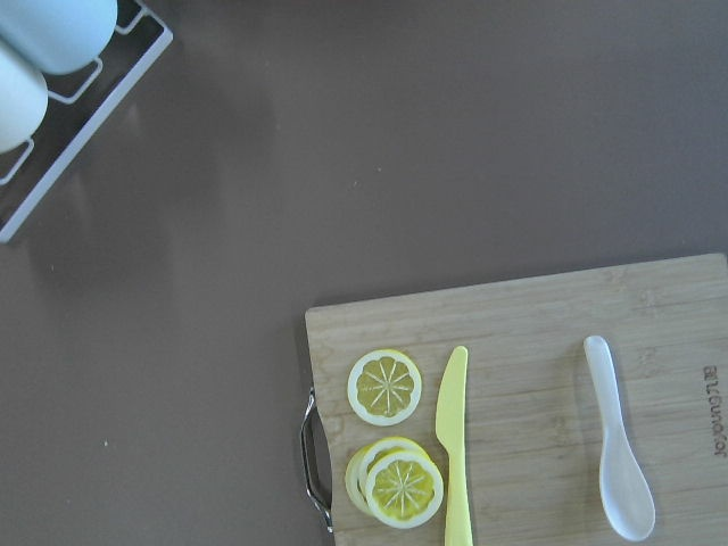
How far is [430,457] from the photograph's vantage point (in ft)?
1.283

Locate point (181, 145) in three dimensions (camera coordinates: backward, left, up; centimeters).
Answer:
(-42.9, 14.9, 10.6)

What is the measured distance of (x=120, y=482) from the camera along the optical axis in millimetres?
423

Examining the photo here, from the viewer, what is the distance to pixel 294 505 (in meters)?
0.415

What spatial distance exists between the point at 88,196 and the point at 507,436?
15.02 inches

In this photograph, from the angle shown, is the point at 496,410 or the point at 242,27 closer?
the point at 496,410

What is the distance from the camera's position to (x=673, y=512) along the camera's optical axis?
1.263ft

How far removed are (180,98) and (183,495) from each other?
0.319 metres

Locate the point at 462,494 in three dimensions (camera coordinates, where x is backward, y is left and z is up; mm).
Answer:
(-383, -71, -158)

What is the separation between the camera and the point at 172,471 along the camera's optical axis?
42.2cm

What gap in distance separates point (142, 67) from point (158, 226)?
12.9 centimetres

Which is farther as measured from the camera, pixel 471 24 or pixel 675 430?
pixel 471 24

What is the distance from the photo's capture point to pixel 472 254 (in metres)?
0.417

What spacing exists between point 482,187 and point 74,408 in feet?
1.223

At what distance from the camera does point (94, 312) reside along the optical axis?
1.406 feet

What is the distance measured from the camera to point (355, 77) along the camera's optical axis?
42.3cm

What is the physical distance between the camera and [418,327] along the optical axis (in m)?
0.400

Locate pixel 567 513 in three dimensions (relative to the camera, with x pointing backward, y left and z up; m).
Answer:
(-0.387, -0.148, -0.174)

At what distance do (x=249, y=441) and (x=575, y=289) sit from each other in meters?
0.279

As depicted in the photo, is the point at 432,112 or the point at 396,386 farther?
the point at 432,112

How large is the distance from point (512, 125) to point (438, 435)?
24.5cm
